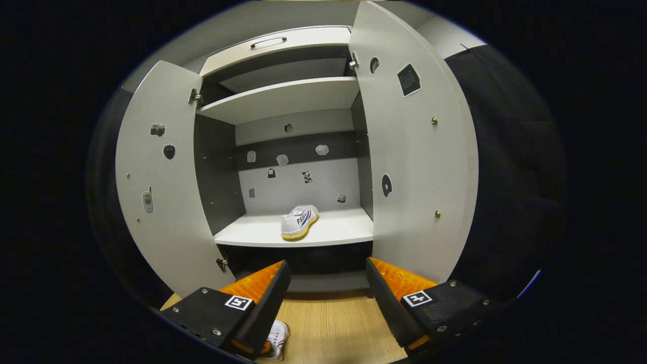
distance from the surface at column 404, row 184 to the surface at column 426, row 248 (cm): 7.0
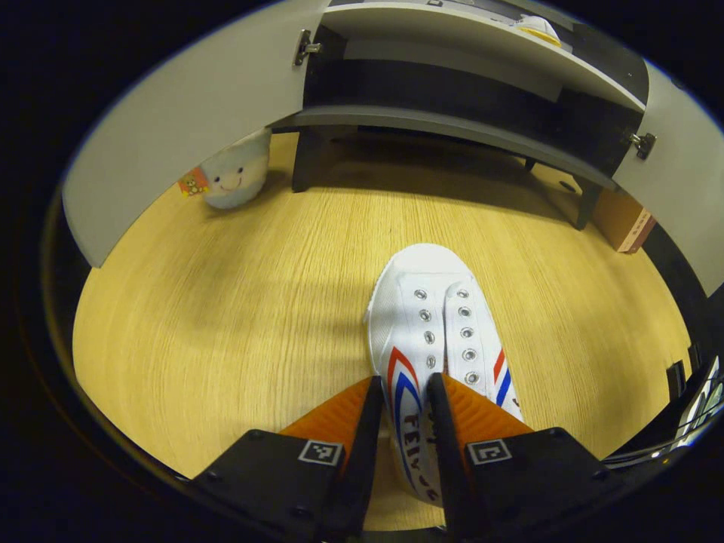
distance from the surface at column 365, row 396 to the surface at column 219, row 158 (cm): 28.3
